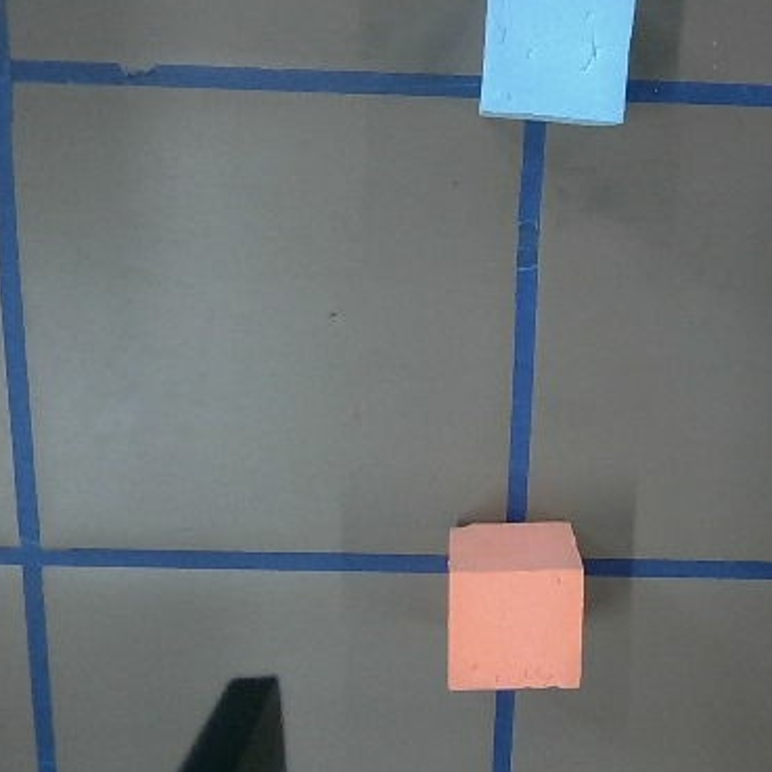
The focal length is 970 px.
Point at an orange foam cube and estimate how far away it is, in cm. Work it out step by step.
Location: (515, 605)
Edge pixels: (516, 524), (516, 689)
Size in pixels = 689 − 524 = 165 px
Physical size ≈ 7.7 cm
Distance from the camera = focal length × physical size / size in pixels = 970 × 7.7 / 165 = 45.3 cm
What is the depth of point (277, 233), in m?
0.458
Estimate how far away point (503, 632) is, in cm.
44.0
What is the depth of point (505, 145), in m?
0.453
